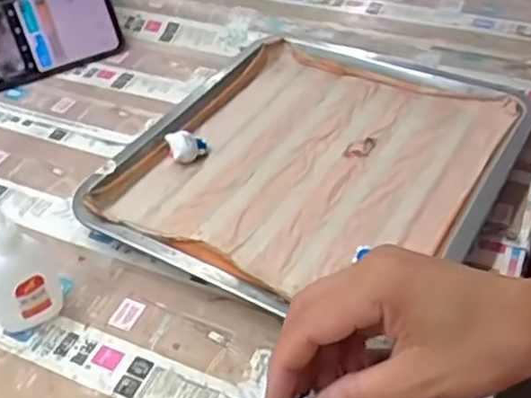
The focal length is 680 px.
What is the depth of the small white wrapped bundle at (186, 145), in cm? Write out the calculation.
Edge pixels: (170, 154), (205, 140)
Physical size ≈ 3.0 cm
Apparent size = √((205 − 170)² + (154 − 140)²) = 38 px
Distance = focal length × physical size ÷ apparent size = 680 × 3.0 ÷ 38 = 53.7 cm
